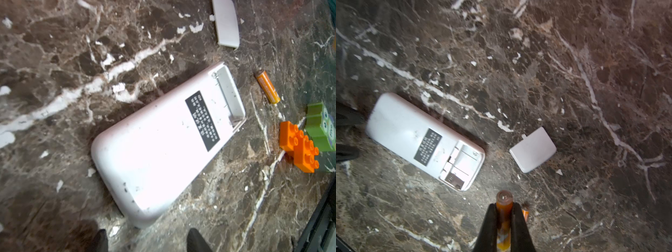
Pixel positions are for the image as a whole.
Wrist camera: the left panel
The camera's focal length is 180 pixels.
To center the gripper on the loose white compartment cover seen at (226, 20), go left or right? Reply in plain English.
The loose white compartment cover seen at (226, 20)? right.
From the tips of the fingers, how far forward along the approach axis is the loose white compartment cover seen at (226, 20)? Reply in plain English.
Roughly 146 mm.
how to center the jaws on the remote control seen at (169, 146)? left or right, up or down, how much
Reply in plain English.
Slide 15 mm right and 34 mm up.
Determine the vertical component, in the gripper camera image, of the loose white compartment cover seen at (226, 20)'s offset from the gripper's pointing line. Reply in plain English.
Estimate: 101 mm up.
